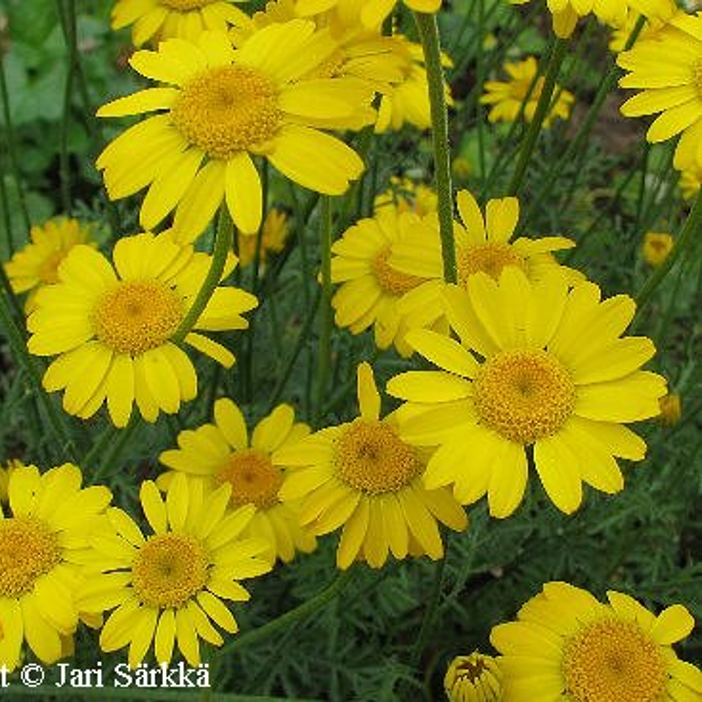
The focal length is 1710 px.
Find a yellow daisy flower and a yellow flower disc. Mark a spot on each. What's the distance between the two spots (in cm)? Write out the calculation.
Yellow daisy flower: pixel (232, 127), depth ≈ 22.5 cm
Yellow flower disc: pixel (228, 111), depth ≈ 22.7 cm
Offset across the image ≈ 0.2 cm
Depth offset = 22.7 - 22.5 = 0.2 cm
Total distance = √(offset across the image² + depth offset²) = √(0.2² + 0.2²) = 0.3 cm
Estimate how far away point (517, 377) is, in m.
0.235
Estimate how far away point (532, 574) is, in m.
0.322
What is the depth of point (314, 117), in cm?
22.1
